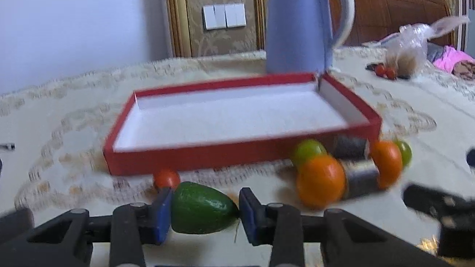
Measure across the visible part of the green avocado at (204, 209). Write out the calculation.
True size ~ 2.7 cm
Opposite edges: (204, 234), (205, 185)
Apparent size = sqrt((205 - 204)**2 + (234 - 185)**2) = 49 px
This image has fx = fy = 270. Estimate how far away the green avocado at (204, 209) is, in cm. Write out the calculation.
Distance = focal length * true size / apparent size = 270 * 2.7 / 49 = 14.9 cm
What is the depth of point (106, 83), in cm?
60.9
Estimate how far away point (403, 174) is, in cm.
22.6
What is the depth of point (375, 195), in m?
0.21
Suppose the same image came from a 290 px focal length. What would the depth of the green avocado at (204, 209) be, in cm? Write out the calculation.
Distance = focal length * true size / apparent size = 290 * 2.7 / 49 = 16.0 cm
